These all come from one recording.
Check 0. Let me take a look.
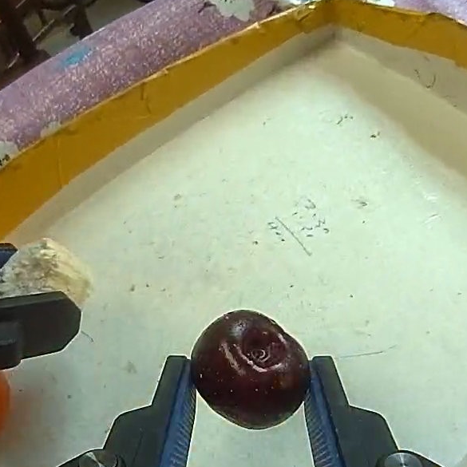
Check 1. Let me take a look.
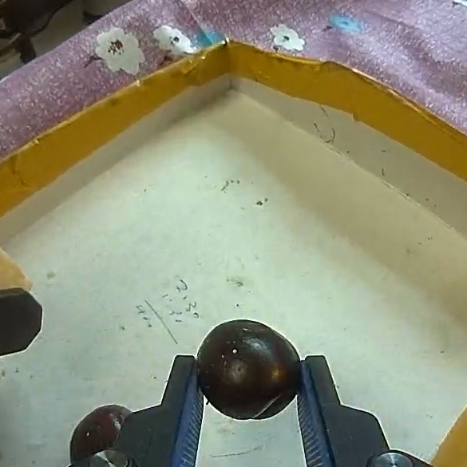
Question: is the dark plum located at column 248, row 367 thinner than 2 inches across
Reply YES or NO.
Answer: YES.

